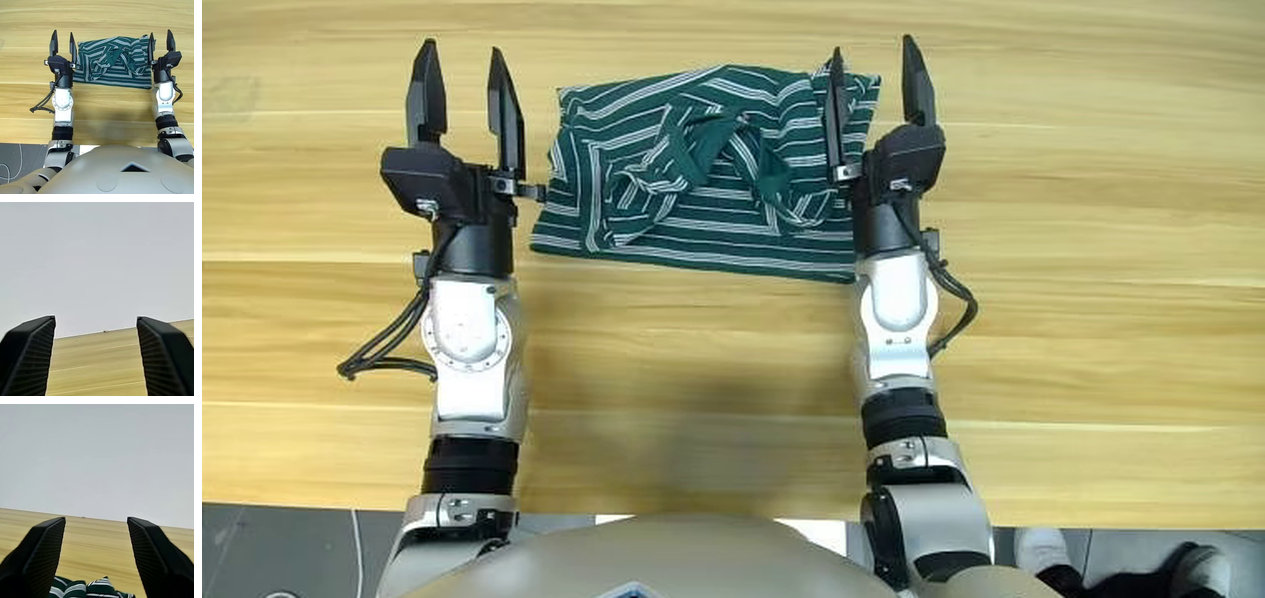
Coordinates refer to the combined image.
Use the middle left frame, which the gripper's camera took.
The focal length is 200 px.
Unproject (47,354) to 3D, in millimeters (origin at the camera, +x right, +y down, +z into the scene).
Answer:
(-22, 25, 89)

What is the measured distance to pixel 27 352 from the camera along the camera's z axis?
2.60 inches

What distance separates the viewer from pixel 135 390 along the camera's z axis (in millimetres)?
371

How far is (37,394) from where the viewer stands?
0.08 m

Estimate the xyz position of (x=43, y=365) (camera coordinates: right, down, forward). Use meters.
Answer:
(-0.023, 0.028, 0.085)

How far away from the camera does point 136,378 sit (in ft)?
1.37

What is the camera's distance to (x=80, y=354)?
24.02 inches

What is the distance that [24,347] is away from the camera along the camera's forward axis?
0.212 feet

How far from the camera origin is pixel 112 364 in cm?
50.9

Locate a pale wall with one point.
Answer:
(85, 215)

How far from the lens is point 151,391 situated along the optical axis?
0.09 m
